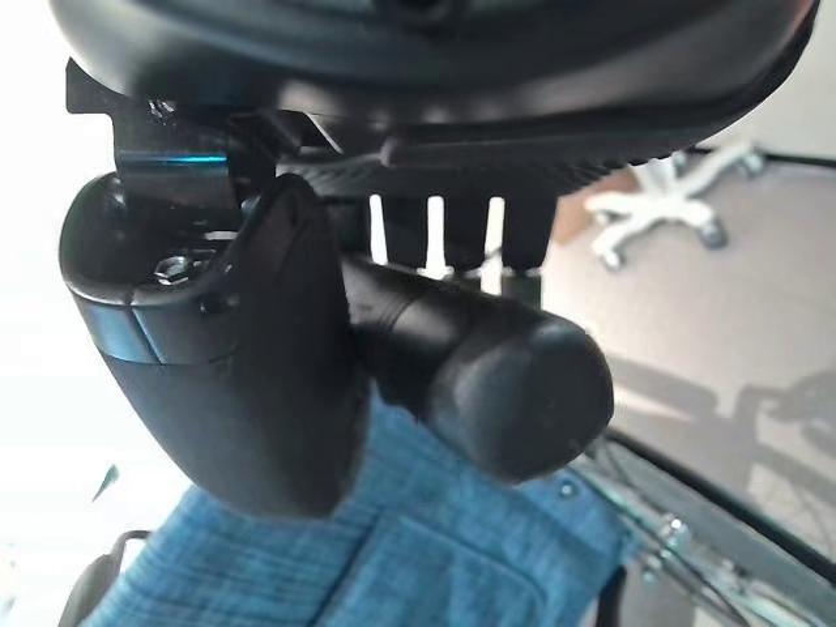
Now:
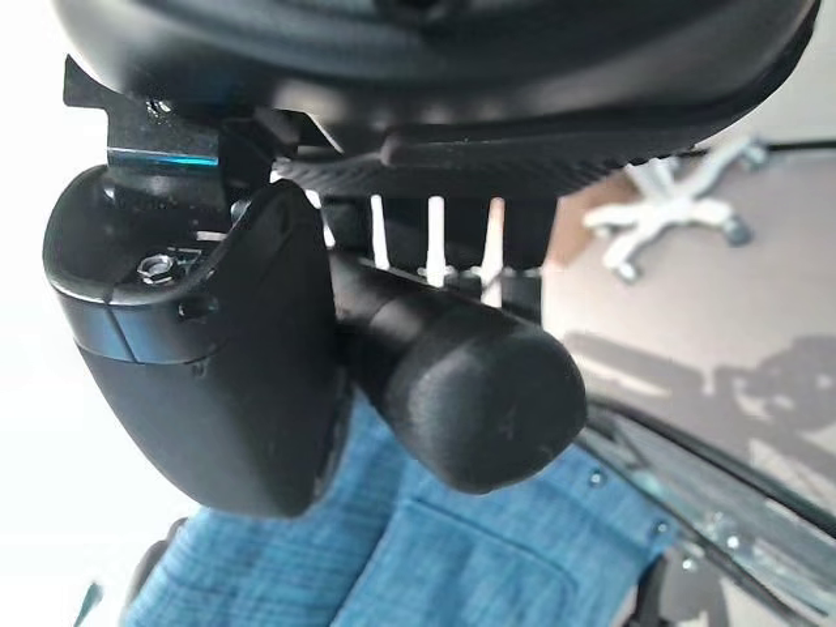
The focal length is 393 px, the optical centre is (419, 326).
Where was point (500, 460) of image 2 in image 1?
on the gripper
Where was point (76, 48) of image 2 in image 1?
on the gripper
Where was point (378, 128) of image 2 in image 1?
on the gripper
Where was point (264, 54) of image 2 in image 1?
on the gripper
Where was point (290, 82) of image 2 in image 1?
on the gripper
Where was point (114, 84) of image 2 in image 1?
on the gripper
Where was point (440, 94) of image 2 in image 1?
on the gripper
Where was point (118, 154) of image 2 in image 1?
on the gripper
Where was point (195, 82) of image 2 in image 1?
on the gripper
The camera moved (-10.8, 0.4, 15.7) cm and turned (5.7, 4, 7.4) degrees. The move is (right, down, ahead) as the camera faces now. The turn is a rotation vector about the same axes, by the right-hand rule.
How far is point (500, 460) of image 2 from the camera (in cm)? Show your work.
Same point in image 1: it moves with the camera, so can't triangulate
Depth ~ 6.9 cm
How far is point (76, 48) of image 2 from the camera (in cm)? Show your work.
Same point in image 1: it moves with the camera, so can't triangulate
Depth ~ 4.4 cm
